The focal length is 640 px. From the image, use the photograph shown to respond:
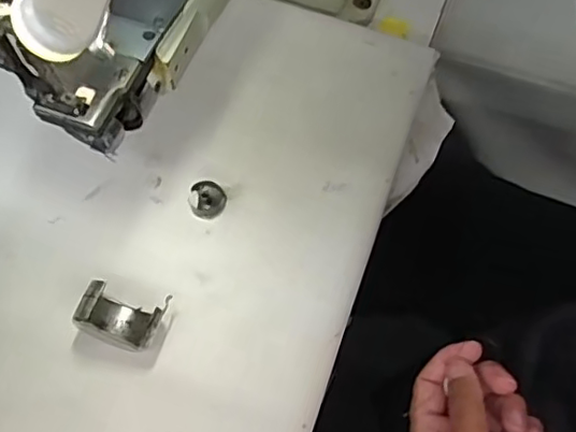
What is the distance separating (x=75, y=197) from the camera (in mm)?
440

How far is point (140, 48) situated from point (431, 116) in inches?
10.81

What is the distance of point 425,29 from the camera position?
54.5cm

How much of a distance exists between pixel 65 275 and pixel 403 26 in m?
0.338

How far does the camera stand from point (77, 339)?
1.304 ft

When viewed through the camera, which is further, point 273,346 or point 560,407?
point 560,407

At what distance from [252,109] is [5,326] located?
22.0 centimetres

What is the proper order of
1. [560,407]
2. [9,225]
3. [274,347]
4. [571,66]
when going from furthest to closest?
[571,66], [560,407], [9,225], [274,347]

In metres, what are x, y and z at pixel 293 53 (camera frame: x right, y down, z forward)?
(0.005, -0.125, 0.493)

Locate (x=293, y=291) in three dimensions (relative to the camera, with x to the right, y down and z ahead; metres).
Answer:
(0.004, 0.049, 0.414)

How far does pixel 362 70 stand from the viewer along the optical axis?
19.06 inches

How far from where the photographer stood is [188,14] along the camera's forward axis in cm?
34.7

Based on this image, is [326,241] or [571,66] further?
[571,66]

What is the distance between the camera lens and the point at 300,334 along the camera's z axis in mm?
399

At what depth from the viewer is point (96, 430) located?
37.2 cm

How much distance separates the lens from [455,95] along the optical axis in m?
0.827

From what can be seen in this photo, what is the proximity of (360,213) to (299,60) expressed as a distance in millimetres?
134

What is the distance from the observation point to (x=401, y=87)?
47.5cm

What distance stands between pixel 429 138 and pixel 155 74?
257 millimetres

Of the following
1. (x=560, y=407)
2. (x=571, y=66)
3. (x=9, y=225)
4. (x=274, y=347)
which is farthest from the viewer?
(x=571, y=66)

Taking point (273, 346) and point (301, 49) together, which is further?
point (301, 49)

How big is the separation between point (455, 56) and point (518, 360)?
0.418m

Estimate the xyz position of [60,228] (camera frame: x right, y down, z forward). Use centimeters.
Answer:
(-15.2, 0.8, 43.3)
